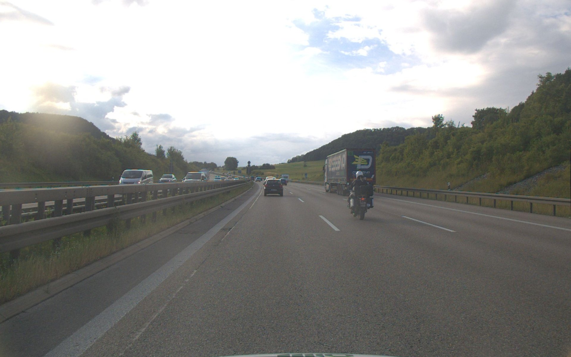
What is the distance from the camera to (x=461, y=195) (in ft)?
120

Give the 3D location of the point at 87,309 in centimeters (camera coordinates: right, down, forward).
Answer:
(-237, 149, 563)

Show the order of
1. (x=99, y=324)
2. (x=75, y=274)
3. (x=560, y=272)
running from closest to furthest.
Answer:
(x=99, y=324) → (x=75, y=274) → (x=560, y=272)

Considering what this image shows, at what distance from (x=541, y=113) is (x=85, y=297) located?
180 ft

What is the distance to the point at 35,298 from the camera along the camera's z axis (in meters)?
5.82

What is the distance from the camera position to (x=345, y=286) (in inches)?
274

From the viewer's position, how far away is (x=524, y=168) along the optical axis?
125 feet

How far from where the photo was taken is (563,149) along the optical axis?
1489 inches

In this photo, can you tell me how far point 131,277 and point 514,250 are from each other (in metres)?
7.91

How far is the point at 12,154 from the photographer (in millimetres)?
49953

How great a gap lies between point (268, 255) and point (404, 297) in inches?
154

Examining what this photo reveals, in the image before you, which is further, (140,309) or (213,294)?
(213,294)

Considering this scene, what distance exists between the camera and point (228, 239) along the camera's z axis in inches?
476

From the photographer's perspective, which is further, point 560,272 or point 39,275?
point 560,272

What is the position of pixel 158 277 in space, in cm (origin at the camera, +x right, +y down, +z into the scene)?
(-203, 150, 743)

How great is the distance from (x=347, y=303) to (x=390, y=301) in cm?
54

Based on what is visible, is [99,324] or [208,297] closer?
[99,324]

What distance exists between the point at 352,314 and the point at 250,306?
1.21 metres

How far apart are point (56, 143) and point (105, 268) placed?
2315 inches

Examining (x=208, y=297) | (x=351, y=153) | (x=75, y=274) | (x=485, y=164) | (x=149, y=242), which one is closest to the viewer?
(x=208, y=297)

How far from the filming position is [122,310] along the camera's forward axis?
5.56m

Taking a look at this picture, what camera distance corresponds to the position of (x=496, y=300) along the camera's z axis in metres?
6.12

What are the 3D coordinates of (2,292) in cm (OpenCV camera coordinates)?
(-326, 126, 544)
